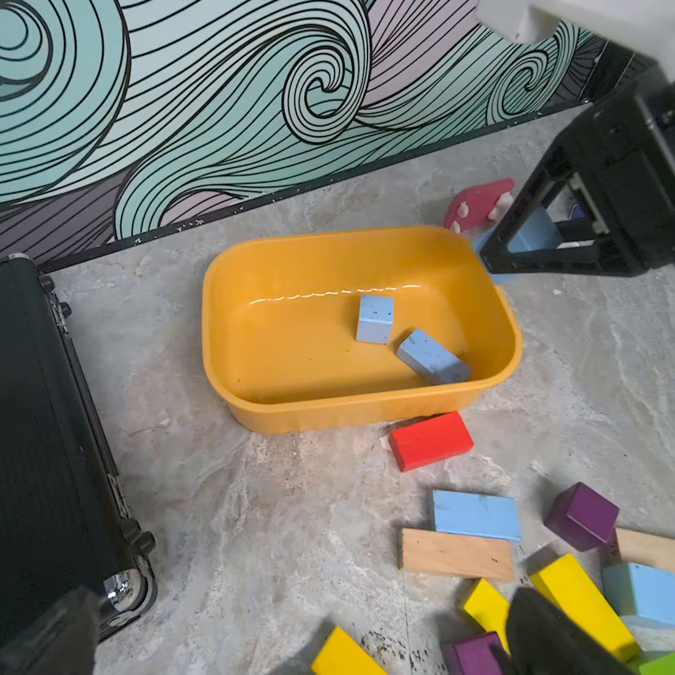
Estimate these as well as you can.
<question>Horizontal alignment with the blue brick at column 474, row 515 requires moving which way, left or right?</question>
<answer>right</answer>
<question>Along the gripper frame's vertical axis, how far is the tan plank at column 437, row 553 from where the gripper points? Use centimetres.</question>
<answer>down 14.9cm</answer>
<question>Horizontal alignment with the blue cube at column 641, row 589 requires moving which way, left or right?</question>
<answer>right</answer>
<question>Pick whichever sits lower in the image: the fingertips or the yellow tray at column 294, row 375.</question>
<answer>the fingertips</answer>
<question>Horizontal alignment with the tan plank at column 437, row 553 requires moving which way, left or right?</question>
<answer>right</answer>
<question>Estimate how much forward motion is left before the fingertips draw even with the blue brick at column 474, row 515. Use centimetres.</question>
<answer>15.8cm</answer>
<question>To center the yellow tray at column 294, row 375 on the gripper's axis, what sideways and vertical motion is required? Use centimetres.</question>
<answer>left 0.6cm, down 8.6cm</answer>
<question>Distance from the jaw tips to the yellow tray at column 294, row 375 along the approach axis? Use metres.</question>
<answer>0.267m</answer>
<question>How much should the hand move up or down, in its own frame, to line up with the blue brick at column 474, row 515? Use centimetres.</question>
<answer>down 13.6cm</answer>
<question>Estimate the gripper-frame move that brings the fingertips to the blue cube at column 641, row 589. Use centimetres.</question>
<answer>right 21.6cm, down 14.7cm, forward 11.1cm</answer>
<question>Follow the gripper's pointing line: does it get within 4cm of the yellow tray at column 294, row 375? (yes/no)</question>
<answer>no</answer>
